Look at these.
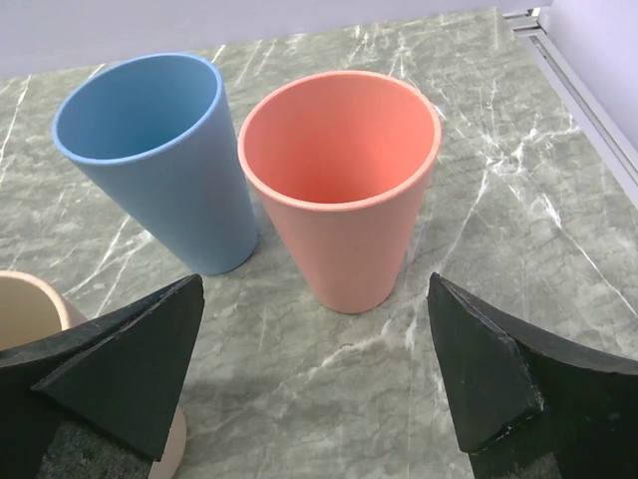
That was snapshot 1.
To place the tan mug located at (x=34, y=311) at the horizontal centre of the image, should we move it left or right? right
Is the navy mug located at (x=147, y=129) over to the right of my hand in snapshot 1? no
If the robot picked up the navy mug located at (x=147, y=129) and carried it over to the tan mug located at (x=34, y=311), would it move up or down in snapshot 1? down
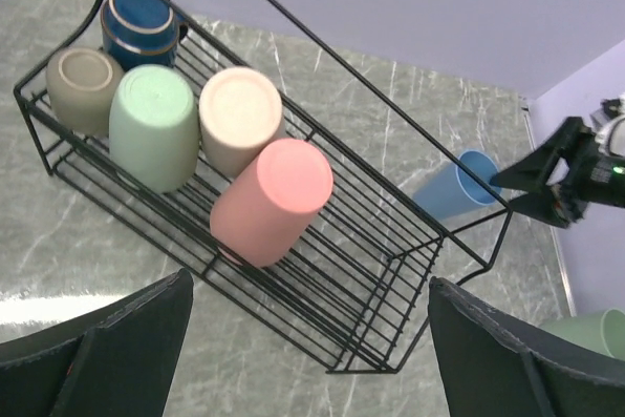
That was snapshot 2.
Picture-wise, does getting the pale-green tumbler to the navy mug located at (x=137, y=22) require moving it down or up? up
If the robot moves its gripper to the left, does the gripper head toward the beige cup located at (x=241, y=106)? yes
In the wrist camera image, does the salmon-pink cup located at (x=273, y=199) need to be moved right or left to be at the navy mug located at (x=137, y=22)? left
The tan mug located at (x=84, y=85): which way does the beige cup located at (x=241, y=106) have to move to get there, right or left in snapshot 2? left
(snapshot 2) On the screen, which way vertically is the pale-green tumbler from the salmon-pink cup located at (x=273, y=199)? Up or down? up
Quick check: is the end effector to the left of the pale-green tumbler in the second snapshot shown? no
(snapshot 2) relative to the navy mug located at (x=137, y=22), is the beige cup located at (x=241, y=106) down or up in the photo down
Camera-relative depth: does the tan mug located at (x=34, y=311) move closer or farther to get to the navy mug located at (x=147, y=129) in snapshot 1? farther
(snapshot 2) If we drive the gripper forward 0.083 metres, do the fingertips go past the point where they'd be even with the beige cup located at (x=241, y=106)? no
